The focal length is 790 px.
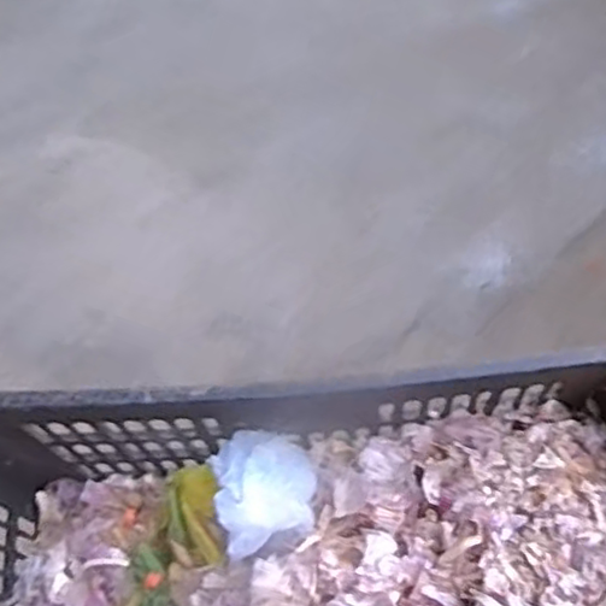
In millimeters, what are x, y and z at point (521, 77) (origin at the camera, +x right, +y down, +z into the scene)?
(567, -572, 2102)

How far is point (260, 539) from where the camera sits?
50.6cm

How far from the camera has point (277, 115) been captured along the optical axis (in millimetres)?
2305

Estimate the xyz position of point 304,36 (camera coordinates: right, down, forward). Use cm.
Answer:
(1.2, -75.6, 243.5)

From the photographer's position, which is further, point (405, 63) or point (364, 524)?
point (405, 63)

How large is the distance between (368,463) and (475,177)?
4.911 ft

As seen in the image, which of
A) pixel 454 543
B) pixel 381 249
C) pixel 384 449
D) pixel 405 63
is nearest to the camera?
pixel 454 543

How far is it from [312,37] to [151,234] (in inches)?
29.83

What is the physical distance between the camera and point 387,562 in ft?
1.65

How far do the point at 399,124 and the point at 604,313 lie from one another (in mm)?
763

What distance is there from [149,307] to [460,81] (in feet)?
3.29

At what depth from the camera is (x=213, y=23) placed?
259.4cm

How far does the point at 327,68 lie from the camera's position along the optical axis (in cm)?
234.5

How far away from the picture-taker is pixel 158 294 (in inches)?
81.42

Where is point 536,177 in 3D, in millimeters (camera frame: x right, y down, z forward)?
(553, -289, 1880)

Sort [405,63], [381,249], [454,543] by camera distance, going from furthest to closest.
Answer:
[405,63]
[381,249]
[454,543]

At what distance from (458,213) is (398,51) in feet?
2.05

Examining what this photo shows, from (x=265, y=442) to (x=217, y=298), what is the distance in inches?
57.84

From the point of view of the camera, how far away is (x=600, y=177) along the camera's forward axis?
5.968 feet

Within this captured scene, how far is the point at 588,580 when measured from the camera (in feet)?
1.56

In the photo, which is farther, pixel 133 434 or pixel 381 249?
pixel 381 249

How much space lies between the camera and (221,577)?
0.54m

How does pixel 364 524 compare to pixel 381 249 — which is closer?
pixel 364 524
